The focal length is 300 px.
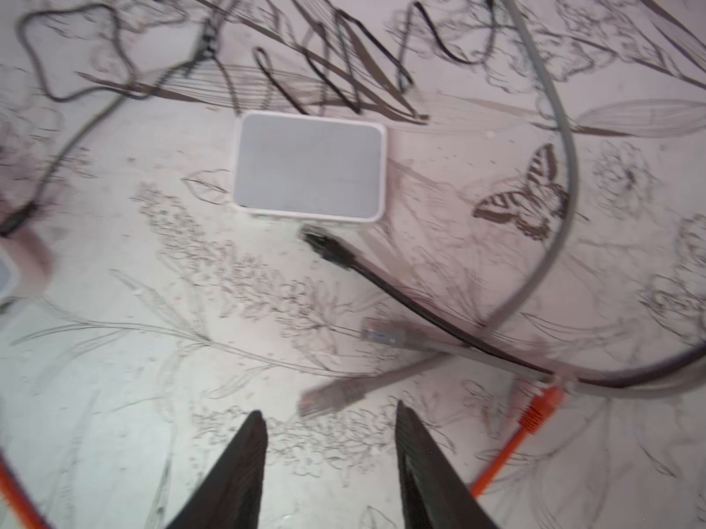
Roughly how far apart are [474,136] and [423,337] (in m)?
0.156

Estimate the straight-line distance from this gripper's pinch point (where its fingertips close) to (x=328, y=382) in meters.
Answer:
0.109

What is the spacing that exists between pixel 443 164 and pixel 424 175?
19mm

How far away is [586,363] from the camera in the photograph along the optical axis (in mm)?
229

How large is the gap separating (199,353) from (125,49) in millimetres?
228

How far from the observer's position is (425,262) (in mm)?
224

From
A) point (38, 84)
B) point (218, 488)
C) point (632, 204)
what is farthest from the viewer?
point (632, 204)

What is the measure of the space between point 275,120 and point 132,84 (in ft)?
0.397

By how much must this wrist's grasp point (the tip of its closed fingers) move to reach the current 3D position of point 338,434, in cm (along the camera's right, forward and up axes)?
(-0.2, 10.2, -5.6)

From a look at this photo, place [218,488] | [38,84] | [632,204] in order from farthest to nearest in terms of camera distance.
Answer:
1. [632,204]
2. [38,84]
3. [218,488]

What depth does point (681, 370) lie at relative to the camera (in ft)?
0.778

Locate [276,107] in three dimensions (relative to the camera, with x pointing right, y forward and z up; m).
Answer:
(-0.060, 0.226, 0.115)

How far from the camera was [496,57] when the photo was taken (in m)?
0.261

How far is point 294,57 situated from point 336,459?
0.916ft

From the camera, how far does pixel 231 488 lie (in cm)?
6.4

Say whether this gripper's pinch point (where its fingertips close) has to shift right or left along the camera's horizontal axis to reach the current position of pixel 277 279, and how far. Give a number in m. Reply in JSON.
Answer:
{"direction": "left", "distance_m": 0.045}

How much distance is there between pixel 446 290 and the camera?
0.730 feet

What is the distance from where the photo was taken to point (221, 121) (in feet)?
0.717

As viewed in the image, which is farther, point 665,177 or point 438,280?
point 665,177

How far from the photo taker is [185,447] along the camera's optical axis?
0.600ft

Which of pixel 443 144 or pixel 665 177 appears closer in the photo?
pixel 443 144

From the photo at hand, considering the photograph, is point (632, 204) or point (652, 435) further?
point (632, 204)

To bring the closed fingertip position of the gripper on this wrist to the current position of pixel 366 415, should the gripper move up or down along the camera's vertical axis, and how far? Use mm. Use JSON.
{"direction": "down", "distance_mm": 46}

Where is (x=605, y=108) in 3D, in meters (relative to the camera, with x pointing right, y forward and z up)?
(0.213, 0.268, 0.124)

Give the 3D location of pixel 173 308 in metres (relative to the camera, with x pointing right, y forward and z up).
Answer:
(-0.122, 0.194, -0.028)

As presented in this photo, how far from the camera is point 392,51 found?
0.248 metres

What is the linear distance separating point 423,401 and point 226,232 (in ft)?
0.575
